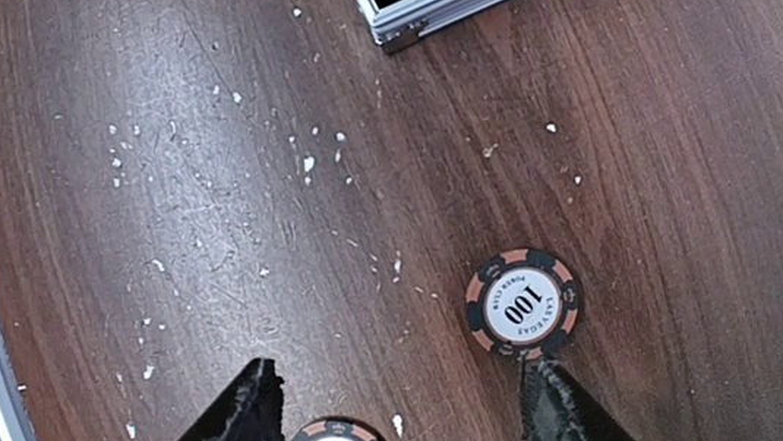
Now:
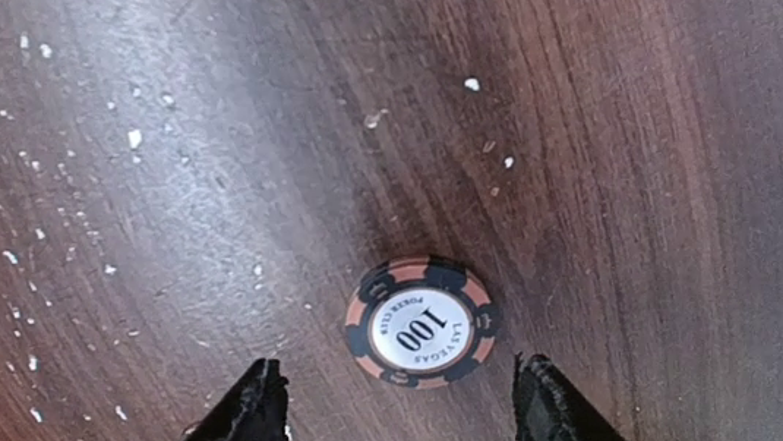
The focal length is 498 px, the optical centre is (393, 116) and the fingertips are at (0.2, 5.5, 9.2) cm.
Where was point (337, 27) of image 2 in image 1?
[464, 91]
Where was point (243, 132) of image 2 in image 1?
[396, 159]
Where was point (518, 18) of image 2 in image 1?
[577, 86]
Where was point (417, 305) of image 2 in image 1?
[521, 283]
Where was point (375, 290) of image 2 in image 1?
[490, 271]
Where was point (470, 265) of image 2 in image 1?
[556, 255]
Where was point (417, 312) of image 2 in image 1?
[520, 289]
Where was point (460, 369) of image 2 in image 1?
[552, 340]
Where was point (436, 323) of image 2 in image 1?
[534, 297]
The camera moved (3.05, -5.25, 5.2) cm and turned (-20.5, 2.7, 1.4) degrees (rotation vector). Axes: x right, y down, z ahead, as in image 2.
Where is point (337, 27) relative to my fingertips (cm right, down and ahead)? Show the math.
In image 1: (464, 91)
Lens distortion: small
With the camera's turn undone = (464, 91) rotated by (20.5, -2.7, -1.4) degrees = (442, -100)
Shift in y = -100 − 27 = -127 px
Pixels from centre = -100 − 116 = -216 px
Depth = (focal length × move down − pixels from centre × move ahead) / shift = (498 × (-5.25) − (-216) × 5.2) / (-127) = (-2614.5 − (-1123.2)) / (-127) = -1491.3 / (-127) = 11.7 cm
Right of the camera = (x − centre x) × depth / focal length = (337 − 393) × 11.7 / 498 = -1.3 cm
Down from the camera = (y − centre y) × depth / focal length = (27 − 116) × 11.7 / 498 = -2.1 cm
Offset = (right, down, depth) − fingertips = (-1.3, -2.1, 11.7) − (0.2, 5.5, 9.2) = (-1.5, -7.6, 2.5) cm
Is that point where the fingertips would close? no
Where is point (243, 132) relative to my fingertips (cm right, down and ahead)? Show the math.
In image 1: (396, 159)
Lens distortion: small
With the camera's turn undone = (396, 159) rotated by (20.5, -2.7, -1.4) degrees = (371, -23)
Shift in y = -23 − 132 = -155 px
Pixels from centre = -23 − 116 = -139 px
Depth = (focal length × move down − pixels from centre × move ahead) / shift = (498 × (-5.25) − (-139) × 5.2) / (-155) = (-2614.5 − (-722.8)) / (-155) = -1891.7 / (-155) = 12.2 cm
Right of the camera = (x − centre x) × depth / focal length = (243 − 393) × 12.2 / 498 = -3.7 cm
Down from the camera = (y − centre y) × depth / focal length = (132 − 116) × 12.2 / 498 = 0.4 cm
Offset = (right, down, depth) − fingertips = (-3.7, 0.4, 12.2) − (0.2, 5.5, 9.2) = (-3.9, -5.1, 3.0) cm
Is that point where the fingertips would close? no
